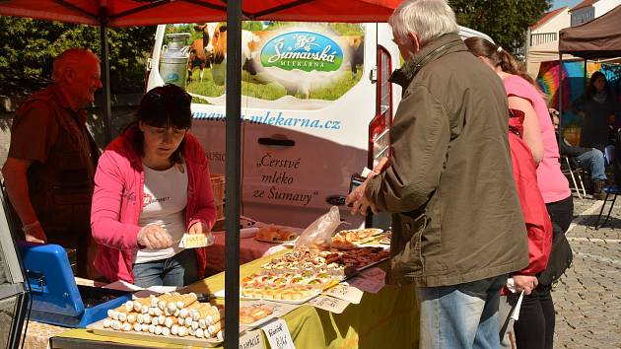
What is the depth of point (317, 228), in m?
4.352
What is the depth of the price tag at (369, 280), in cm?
365.4
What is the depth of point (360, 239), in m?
4.551
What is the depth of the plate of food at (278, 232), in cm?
476.2
